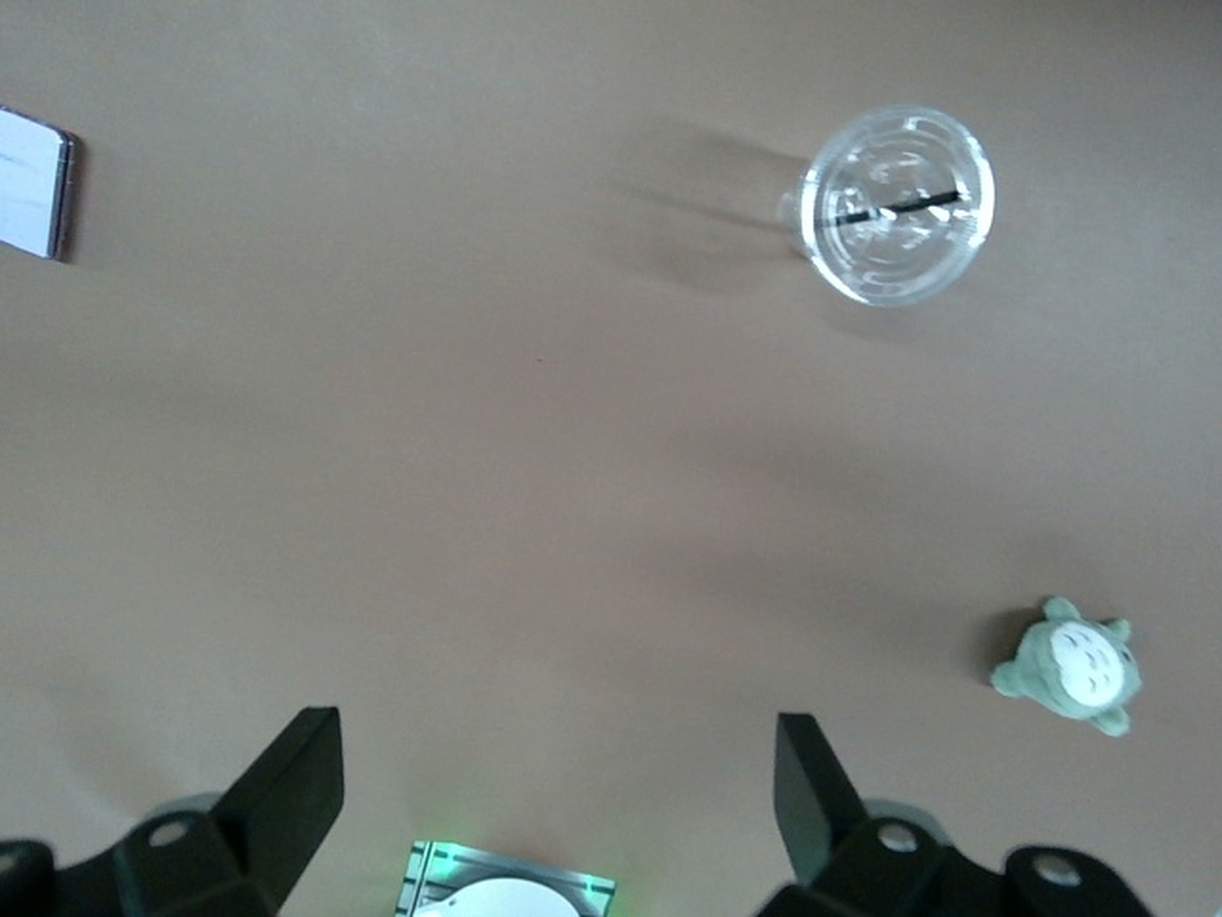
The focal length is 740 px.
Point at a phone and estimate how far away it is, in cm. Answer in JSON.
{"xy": [35, 151], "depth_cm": 48.2}
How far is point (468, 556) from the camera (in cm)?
58.3
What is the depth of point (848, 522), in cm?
57.8
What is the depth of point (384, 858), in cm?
67.5
